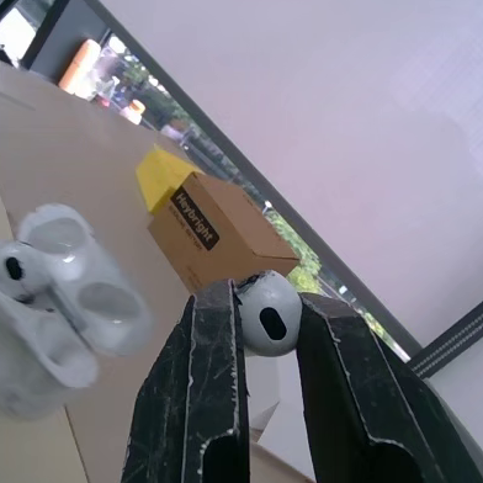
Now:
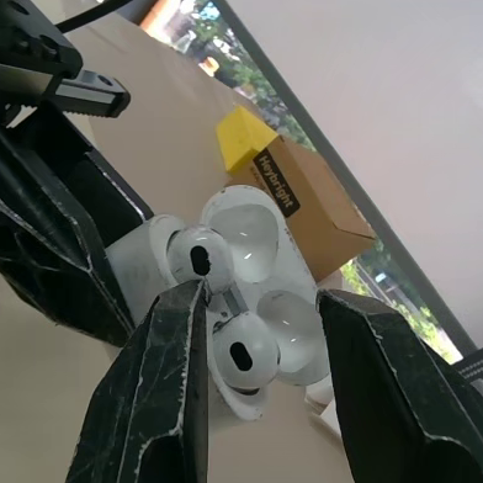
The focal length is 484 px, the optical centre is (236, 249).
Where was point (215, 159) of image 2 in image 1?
[137, 202]
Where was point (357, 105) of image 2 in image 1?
[279, 128]
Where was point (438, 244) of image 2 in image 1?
[373, 251]
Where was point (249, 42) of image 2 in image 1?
[169, 81]
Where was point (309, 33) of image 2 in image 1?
[224, 66]
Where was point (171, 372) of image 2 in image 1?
on the gripper
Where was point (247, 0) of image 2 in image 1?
[161, 42]
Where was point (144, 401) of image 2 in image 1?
on the gripper
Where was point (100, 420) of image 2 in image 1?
on the gripper
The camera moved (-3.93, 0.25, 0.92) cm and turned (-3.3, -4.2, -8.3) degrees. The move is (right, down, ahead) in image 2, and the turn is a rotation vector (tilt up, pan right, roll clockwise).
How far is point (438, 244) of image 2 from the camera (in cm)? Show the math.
Match in image 1: (373, 251)
Lens distortion: small
With the camera's turn undone = (373, 251) rotated by (3.3, 4.2, 8.3) degrees = (412, 246)
Parallax in x = 412 − 438 = -26 px
Pixels from centre = 412 − 236 = 176 px
Depth = (focal length × move right − pixels from centre × move ahead) ÷ parallax = (484 × (-3.93) − 176 × 0.92) ÷ (-26) = (-1902.12 − 161.92) ÷ (-26) = -2064.04 ÷ (-26) = 79.4 cm
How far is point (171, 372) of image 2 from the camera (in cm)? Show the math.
Match in image 1: it moves with the camera, so can't triangulate
Depth by eye ≈ 6.6 cm
